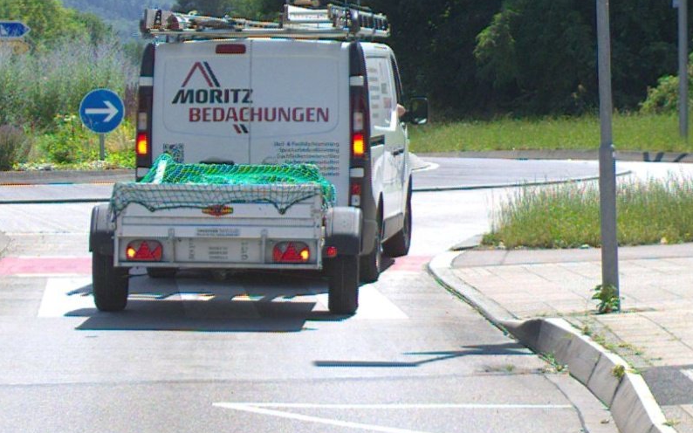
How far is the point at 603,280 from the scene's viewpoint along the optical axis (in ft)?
75.7

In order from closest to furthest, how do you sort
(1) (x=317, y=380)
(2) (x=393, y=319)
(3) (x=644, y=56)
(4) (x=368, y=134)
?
1. (1) (x=317, y=380)
2. (2) (x=393, y=319)
3. (4) (x=368, y=134)
4. (3) (x=644, y=56)

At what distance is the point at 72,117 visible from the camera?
141 ft

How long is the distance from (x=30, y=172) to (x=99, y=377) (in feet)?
71.4

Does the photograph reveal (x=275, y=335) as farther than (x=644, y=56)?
No

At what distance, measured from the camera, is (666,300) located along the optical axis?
2083 centimetres

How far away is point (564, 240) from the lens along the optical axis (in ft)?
89.2

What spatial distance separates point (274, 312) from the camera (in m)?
20.7

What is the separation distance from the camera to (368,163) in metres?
22.6

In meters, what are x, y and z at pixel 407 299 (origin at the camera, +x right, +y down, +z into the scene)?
(0.45, 0.61, 22.04)

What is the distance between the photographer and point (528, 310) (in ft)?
68.4

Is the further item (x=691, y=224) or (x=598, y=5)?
(x=598, y=5)

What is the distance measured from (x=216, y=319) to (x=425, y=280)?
160 inches

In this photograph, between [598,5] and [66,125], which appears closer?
[66,125]

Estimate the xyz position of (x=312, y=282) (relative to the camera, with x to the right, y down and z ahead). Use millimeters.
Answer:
(-227, 437, 20024)

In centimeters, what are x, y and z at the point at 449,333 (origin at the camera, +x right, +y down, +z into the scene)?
(67, 75, 1942)

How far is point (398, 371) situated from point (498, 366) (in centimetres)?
68

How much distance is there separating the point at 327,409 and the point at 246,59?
791 cm

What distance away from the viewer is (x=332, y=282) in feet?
65.7

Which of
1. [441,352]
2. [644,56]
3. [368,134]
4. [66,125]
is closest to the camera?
[441,352]

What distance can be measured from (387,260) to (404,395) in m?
7.11

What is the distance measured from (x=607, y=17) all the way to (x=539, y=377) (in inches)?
2435

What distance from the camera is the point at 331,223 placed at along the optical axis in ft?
62.8
